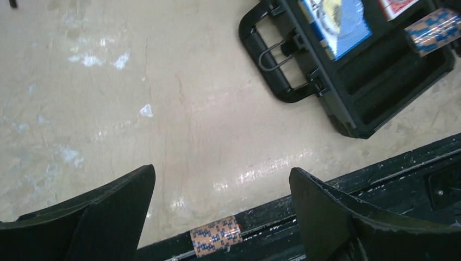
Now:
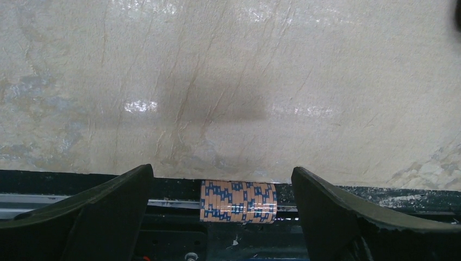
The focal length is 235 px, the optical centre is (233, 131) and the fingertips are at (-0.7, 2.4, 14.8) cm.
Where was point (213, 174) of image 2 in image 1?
[195, 224]
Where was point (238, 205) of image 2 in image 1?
[215, 236]
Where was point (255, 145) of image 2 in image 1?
[211, 196]
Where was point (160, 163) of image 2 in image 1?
[161, 229]
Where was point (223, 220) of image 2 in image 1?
[211, 250]
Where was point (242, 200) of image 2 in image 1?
[216, 232]
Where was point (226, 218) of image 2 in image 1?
[212, 247]
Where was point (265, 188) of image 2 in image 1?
[229, 220]
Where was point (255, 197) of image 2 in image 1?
[224, 226]
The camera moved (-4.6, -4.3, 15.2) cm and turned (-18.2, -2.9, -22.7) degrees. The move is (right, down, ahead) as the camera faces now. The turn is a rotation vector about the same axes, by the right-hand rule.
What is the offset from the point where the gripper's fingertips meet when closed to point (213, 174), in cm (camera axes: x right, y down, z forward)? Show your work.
Match in image 1: (195, 224)
Lens distortion: small
With the camera's turn undone = (195, 224) rotated by (18.2, 2.9, 22.7) degrees = (192, 129)
Disparity in y = 129 - 174 = -45 px
Pixels from centre = 129 - 131 = -2 px
Depth = (focal length × move down - pixels from centre × move ahead) / disparity = (235 × (-4.3) - (-2) × 15.2) / (-45) = (-1010.5 - (-30.4)) / (-45) = -980.1 / (-45) = 21.8 cm
Right of the camera = (x - centre x) × depth / focal length = (213 - 233) × 21.8 / 235 = -1.9 cm
Down from the camera = (y - centre y) × depth / focal length = (174 - 131) × 21.8 / 235 = 4.0 cm
From the fingertips = (right, down, depth) - fingertips = (-1.9, 4.0, 21.8) - (-0.7, 2.4, 14.8) = (-1.2, 1.6, 7.0) cm
Between the fingers? no
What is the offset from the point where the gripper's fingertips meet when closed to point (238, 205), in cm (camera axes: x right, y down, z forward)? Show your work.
Match in image 1: (215, 236)
Lens distortion: small
With the camera's turn undone = (215, 236) rotated by (18.2, 2.9, 22.7) degrees = (206, 145)
Disparity in y = 145 - 205 = -60 px
Pixels from centre = 145 - 131 = 14 px
Depth = (focal length × move down - pixels from centre × move ahead) / disparity = (235 × (-4.3) - 14 × 15.2) / (-60) = (-1010.5 - 212.8) / (-60) = -1223.3 / (-60) = 20.4 cm
Right of the camera = (x - centre x) × depth / focal length = (238 - 233) × 20.4 / 235 = 0.4 cm
Down from the camera = (y - centre y) × depth / focal length = (205 - 131) × 20.4 / 235 = 6.4 cm
From the fingertips = (right, down, depth) - fingertips = (0.4, 6.4, 20.4) - (-0.7, 2.4, 14.8) = (1.1, 4.0, 5.6) cm
Between the fingers? no
